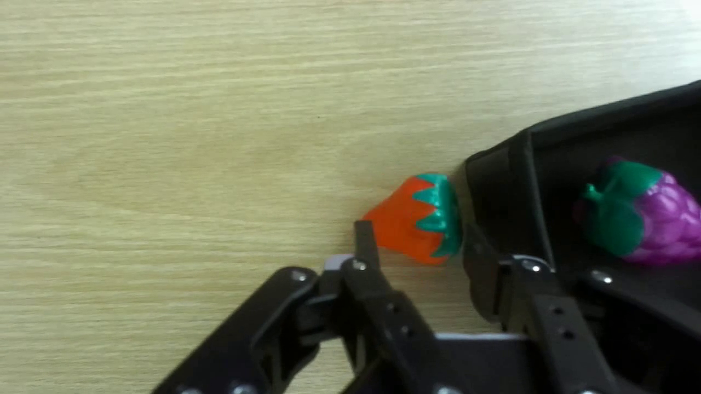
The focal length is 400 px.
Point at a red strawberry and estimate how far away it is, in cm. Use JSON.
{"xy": [402, 221], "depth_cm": 18.6}
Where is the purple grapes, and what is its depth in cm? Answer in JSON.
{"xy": [671, 215], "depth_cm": 17.3}
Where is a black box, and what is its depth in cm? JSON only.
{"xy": [495, 180], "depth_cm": 18.1}
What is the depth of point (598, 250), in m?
0.22
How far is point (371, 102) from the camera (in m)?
0.22
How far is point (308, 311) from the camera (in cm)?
11.3
